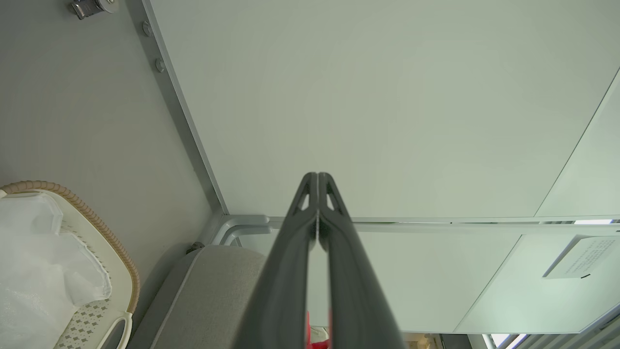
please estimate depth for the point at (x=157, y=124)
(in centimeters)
66.9 cm
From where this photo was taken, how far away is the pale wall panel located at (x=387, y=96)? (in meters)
0.618 m
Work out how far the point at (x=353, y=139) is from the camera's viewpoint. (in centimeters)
70.4 cm
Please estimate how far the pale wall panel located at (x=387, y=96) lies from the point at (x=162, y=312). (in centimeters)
77.5 cm
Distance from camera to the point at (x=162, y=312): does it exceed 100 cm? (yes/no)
no
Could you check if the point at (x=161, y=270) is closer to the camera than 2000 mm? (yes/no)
yes
